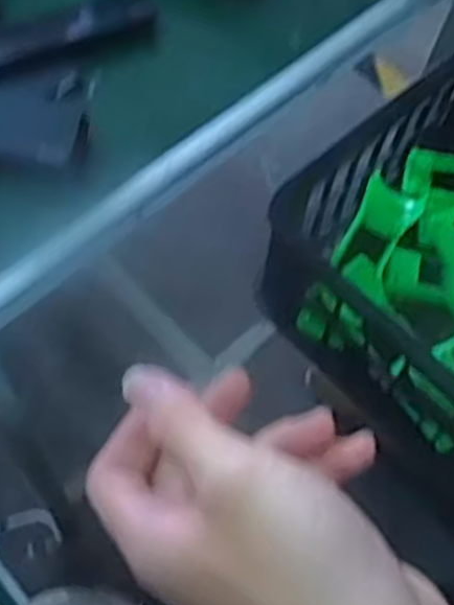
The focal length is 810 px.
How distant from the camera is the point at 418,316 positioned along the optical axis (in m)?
0.695

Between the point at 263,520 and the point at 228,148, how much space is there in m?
0.197

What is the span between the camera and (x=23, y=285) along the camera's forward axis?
13.53 inches

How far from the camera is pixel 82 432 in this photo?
1044mm

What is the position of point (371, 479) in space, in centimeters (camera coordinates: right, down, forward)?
(18.2, 22.6, 106.2)

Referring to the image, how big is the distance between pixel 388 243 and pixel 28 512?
20.25 inches

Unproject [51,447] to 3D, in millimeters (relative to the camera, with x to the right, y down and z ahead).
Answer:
(-223, 184, 1006)

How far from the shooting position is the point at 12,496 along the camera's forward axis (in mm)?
936

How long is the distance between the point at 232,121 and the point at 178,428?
174 millimetres

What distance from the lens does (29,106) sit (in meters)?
0.362

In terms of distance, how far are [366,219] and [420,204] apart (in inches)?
2.02

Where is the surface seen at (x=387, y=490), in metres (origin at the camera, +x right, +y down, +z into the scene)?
(0.202, 0.241, 1.066)

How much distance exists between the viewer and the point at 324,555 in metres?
0.233

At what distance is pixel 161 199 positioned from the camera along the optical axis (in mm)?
370

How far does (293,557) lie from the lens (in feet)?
0.768

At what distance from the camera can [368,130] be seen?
0.663 m

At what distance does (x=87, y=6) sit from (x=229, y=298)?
832mm
